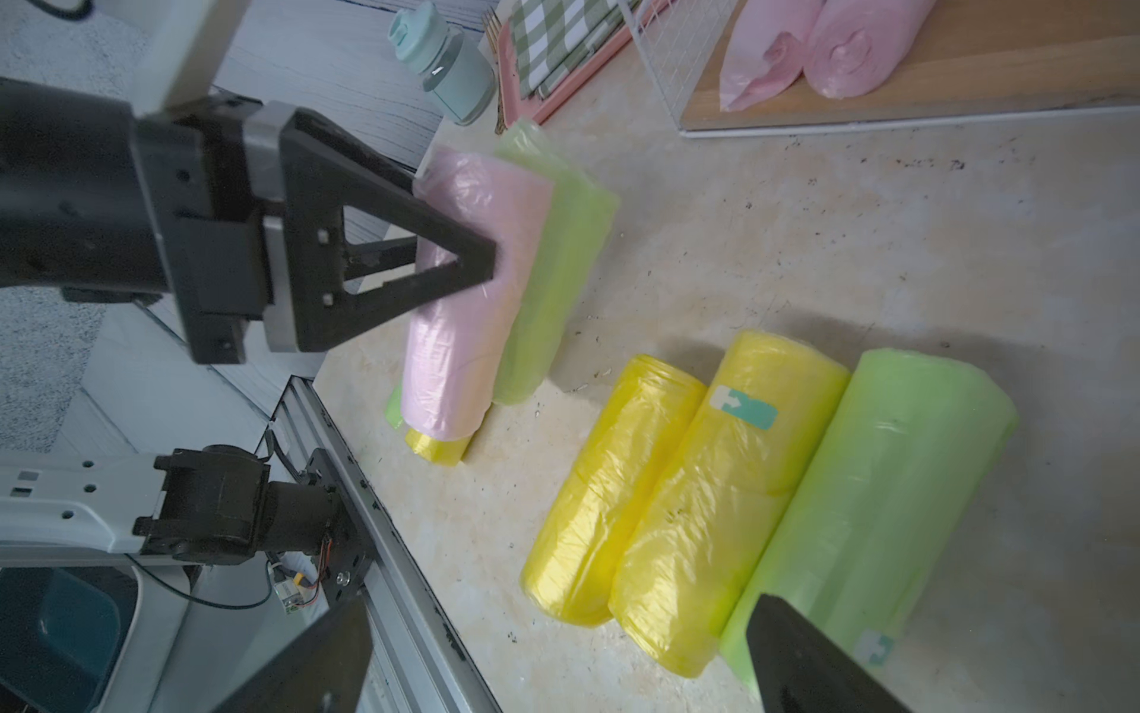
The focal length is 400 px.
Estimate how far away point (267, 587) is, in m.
0.465
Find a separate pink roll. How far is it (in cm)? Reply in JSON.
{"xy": [488, 194], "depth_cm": 15.4}
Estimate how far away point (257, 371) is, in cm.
60.4
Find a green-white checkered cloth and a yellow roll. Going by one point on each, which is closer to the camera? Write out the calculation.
Green-white checkered cloth: at (552, 25), depth: about 42.8 cm
Yellow roll: at (734, 471), depth: about 16.2 cm
Comparison: 16.2 < 42.8
Closer to the camera: yellow roll
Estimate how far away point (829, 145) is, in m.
0.225
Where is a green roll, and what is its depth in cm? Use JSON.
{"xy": [924, 422], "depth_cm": 13.1}
